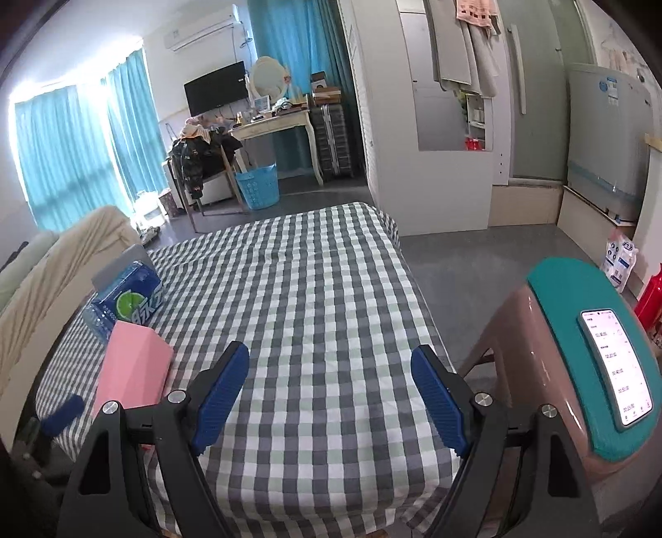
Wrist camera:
Of the surface at (375, 491) and the surface at (397, 445), the shallower in depth is the surface at (375, 491).
Comparing how far the surface at (227, 221) and the cup at (133, 373) are from the camera, the farther is the surface at (227, 221).
Looking at the surface at (193, 175) and the surface at (354, 205), the camera sits closer to the surface at (354, 205).
Out of the surface at (299, 263) and the surface at (459, 170), the one further from the camera is the surface at (459, 170).
distance from the cup at (133, 373) to the surface at (397, 445) is roughly 19 centimeters
